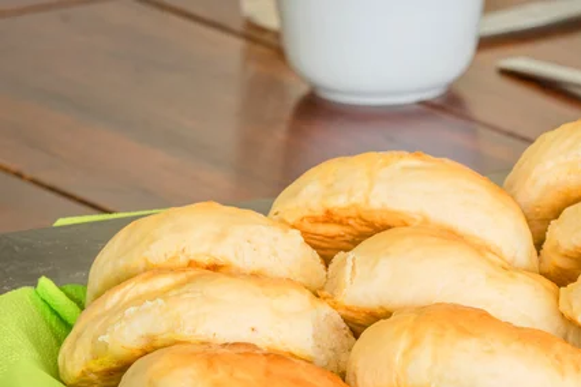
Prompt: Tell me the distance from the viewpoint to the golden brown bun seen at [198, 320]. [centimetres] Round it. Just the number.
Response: 68

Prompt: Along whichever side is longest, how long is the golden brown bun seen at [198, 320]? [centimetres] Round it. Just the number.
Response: 8

